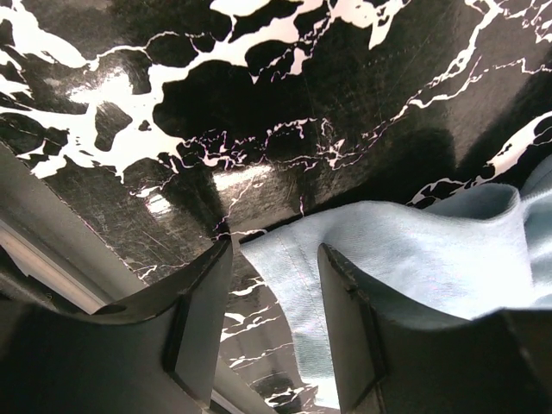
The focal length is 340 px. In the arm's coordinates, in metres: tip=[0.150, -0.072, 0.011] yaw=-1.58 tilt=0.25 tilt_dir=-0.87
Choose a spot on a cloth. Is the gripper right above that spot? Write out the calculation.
Cloth: at (468, 256)
Going straight down, the gripper lands at: (272, 251)
Gap right in the image ≈ 0.082 m
Gap up in the image ≈ 0.004 m
Image right, in the arm's axes = (cos(yaw), sin(yaw)) = (cos(-1.58), sin(-1.58)) = (-0.009, -1.000)
Image up, in the arm's axes = (-sin(yaw), cos(yaw)) = (1.000, -0.009)
Move = gap right × image right + gap up × image up = 0.082 × (-0.009, -1.000) + 0.004 × (1.000, -0.009) = (0.003, -0.082) m
Target = tip + move = (0.150, -0.072) + (0.003, -0.082) = (0.153, -0.154) m
Distance to move = √(0.003² + (-0.082)²) = 0.082 m
Lined up (within 0.02 m)? 0.082 ≥ 0.02, so no
